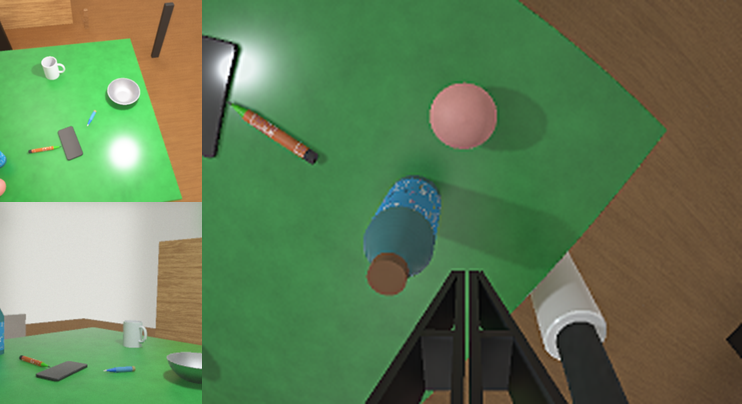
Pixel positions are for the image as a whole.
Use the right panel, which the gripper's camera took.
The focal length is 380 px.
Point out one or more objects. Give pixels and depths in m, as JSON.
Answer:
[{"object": "phone", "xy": [204, 94], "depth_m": 0.379}, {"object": "marker", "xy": [276, 134], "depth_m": 0.395}, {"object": "bottle", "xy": [402, 233], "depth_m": 0.299}, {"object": "ball", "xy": [463, 116], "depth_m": 0.344}]

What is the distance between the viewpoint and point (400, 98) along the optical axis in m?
0.401

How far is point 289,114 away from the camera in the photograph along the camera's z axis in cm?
40.1

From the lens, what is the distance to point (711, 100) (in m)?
1.009

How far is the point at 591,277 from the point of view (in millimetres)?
1194

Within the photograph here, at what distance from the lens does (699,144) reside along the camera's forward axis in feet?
3.460

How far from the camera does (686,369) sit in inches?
53.69

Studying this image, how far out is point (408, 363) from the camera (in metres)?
0.067

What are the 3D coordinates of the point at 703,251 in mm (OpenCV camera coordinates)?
(816, 167, 1177)

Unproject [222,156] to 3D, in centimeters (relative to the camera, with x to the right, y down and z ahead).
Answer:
(-31.4, -6.1, 41.3)

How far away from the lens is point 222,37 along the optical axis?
1.198 ft
